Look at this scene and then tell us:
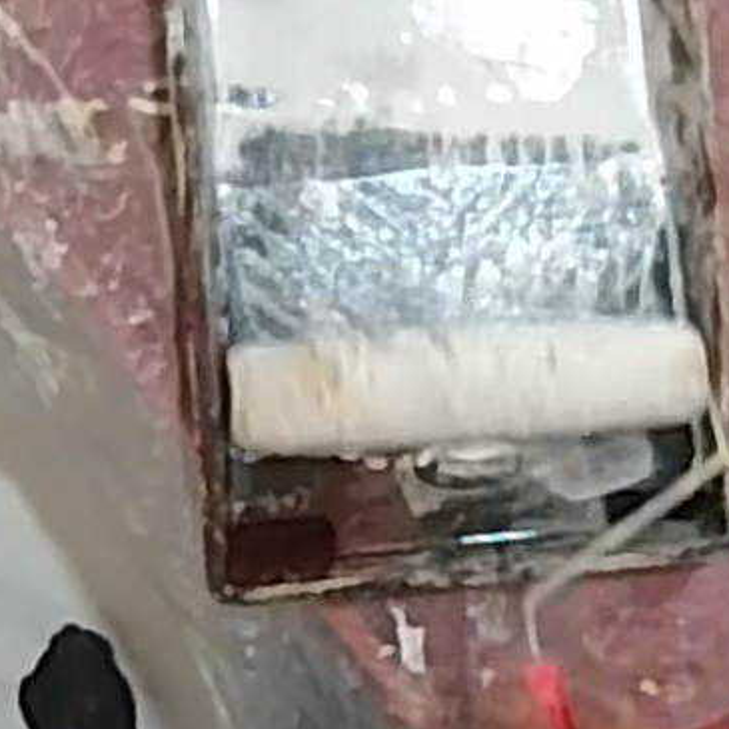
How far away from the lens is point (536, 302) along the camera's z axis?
765mm

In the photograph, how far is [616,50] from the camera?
2.500ft

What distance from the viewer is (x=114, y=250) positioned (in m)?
0.768

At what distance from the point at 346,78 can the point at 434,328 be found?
0.154m

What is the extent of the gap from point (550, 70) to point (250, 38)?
16.9cm

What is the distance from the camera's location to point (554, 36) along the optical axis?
2.516 ft

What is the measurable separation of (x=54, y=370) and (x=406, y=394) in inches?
9.36

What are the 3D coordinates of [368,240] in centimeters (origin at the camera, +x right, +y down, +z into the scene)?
(0.2, -6.7, 75.9)

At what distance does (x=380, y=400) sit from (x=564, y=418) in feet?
0.313

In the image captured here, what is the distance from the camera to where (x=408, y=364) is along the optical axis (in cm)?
71.0

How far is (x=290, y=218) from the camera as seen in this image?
2.474 ft

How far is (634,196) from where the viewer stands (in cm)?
76.6

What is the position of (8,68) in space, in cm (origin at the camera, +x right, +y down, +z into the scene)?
(-19.5, -16.2, 76.0)

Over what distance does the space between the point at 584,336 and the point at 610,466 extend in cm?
8.3

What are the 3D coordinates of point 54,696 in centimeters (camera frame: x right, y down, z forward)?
(-24.5, 26.0, 115.2)

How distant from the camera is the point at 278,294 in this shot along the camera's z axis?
0.753 metres

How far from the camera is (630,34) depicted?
2.494 feet

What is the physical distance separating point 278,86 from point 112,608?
0.584 metres
